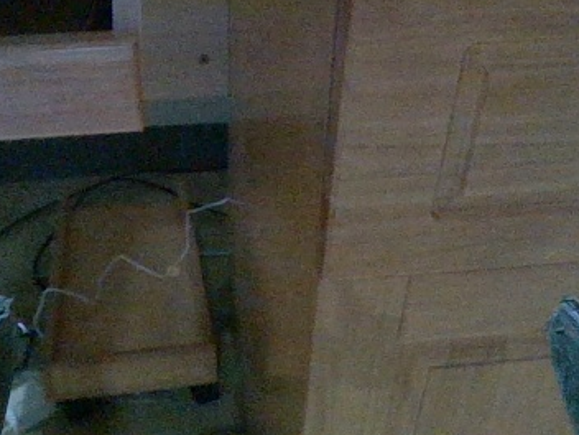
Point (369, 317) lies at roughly 17.8 inches from the camera.
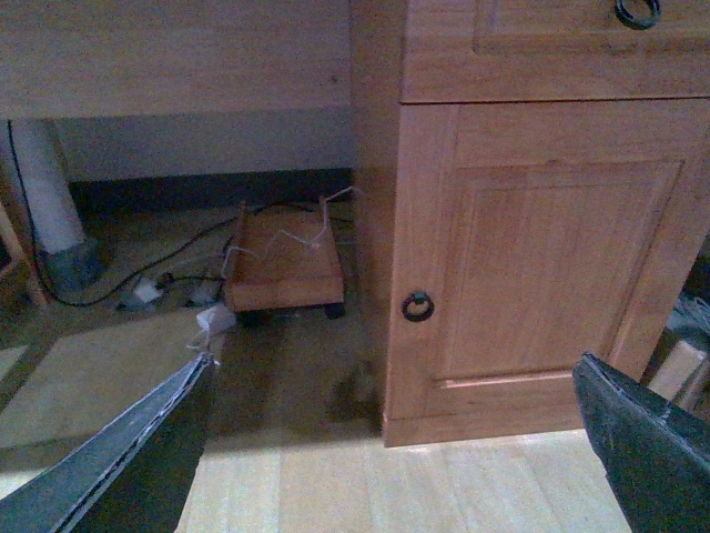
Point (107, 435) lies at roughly 2.9 inches from the camera.
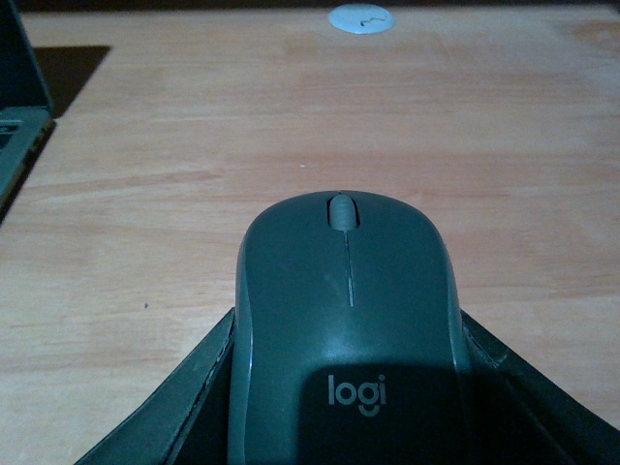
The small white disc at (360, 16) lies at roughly 15.3 inches from the camera.
